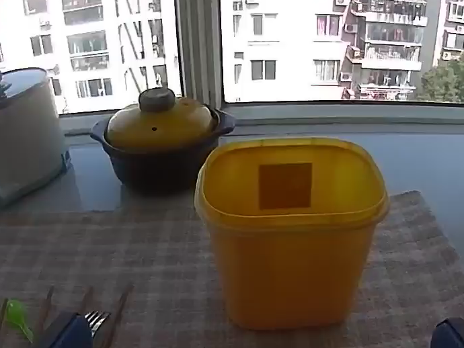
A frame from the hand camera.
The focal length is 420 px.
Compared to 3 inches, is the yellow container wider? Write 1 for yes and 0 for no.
1
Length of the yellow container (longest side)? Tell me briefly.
6.8 inches.
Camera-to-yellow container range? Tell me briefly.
I'd say 11.1 inches.
